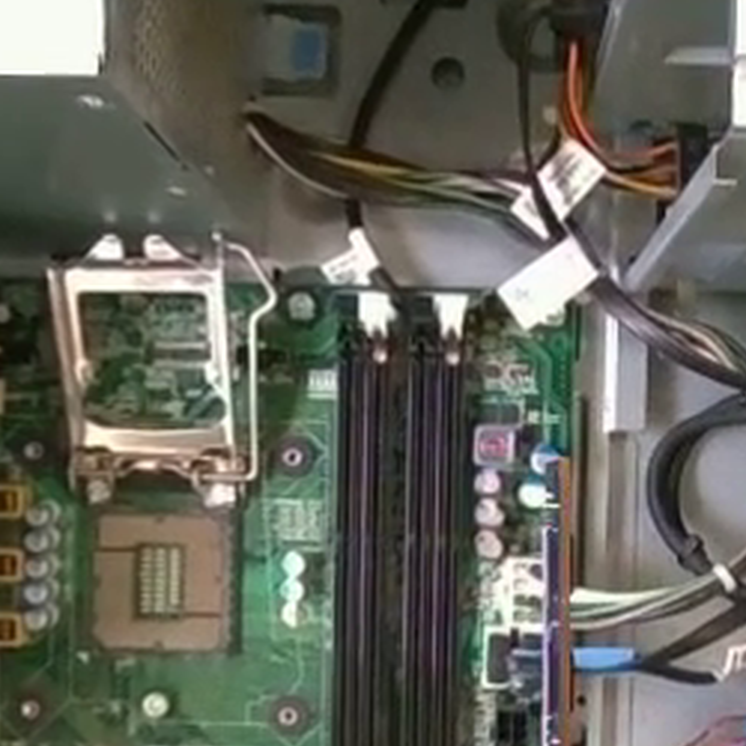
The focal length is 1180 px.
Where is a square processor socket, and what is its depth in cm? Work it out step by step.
Location: (159, 565)
Edges: (93, 583), (234, 583)
Apparent size = 234 - 93 = 141 px
Real size ≈ 4.1 cm
Depth = focal length * real size / apparent size = 1180 * 4.1 / 141 = 34.3 cm
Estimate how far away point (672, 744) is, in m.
0.357
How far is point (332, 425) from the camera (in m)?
0.341
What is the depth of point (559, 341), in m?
0.340
